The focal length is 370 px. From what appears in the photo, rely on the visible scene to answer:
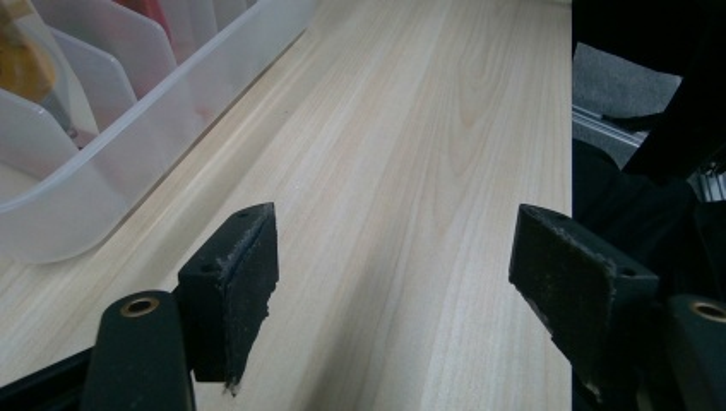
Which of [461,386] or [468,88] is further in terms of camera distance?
[468,88]

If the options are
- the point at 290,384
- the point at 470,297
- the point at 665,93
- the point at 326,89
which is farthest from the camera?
the point at 665,93

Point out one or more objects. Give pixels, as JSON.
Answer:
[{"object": "clear tray", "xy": [103, 184]}]

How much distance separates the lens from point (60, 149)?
114 mm

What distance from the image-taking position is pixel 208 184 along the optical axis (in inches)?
6.86

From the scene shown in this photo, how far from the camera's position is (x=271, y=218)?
0.096 metres

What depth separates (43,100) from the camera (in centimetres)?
12.5

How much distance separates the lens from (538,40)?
0.981 ft

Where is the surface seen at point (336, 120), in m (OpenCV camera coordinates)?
(-0.014, -0.048, 0.211)

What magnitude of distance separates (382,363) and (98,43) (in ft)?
0.557

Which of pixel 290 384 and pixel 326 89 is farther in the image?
pixel 326 89

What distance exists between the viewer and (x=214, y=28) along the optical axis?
158 millimetres

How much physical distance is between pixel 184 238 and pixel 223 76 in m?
0.076

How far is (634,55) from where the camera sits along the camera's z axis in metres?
1.147

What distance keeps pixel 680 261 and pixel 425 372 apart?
240mm

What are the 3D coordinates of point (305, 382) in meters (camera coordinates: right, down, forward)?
(-0.021, 0.066, 0.137)

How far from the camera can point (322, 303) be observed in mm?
154

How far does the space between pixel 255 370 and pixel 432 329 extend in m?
0.072
